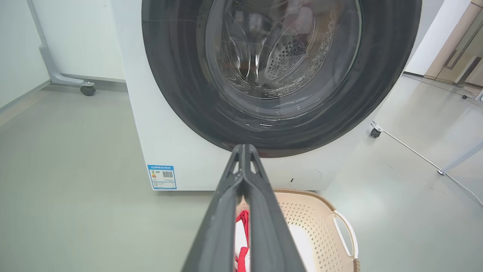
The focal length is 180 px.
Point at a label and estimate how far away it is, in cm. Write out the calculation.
Pixel: (161, 172)
Opposite edges: (150, 177), (174, 176)
Apparent span = √((174 - 150)² + (177 - 176)²) = 24 px
Actual span ≈ 7.0 cm
Depth = focal length × actual span / apparent span = 180 × 7.0 / 24 = 52.5 cm
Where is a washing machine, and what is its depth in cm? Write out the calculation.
Pixel: (269, 74)
Opposite edges: (129, 95), (386, 95)
Apparent span = 386 - 129 = 257 px
Actual span ≈ 54.4 cm
Depth = focal length × actual span / apparent span = 180 × 54.4 / 257 = 38.1 cm
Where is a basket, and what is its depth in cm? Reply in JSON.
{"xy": [311, 214], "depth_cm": 51.2}
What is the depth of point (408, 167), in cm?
93.1
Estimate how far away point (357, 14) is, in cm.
31.5
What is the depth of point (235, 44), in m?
0.361
